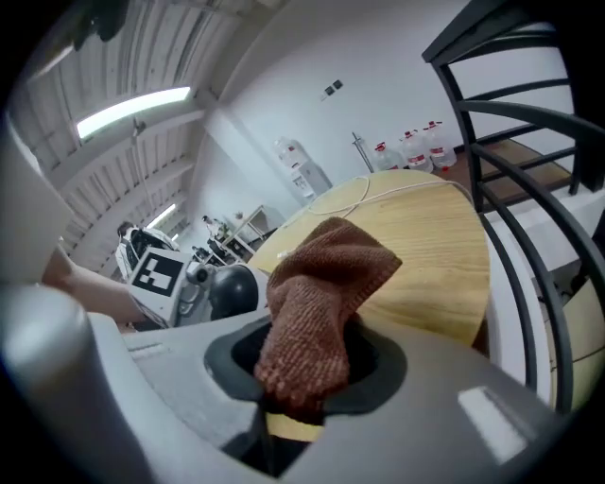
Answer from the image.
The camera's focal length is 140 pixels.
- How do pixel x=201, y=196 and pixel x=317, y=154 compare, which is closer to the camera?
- pixel x=317, y=154
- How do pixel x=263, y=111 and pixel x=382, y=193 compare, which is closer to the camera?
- pixel x=382, y=193
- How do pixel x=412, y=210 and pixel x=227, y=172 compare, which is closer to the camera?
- pixel x=412, y=210
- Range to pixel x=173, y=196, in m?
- about 3.85 meters
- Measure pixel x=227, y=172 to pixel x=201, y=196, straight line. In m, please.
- about 1.91 meters
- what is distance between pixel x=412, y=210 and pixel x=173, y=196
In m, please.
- about 6.13 meters
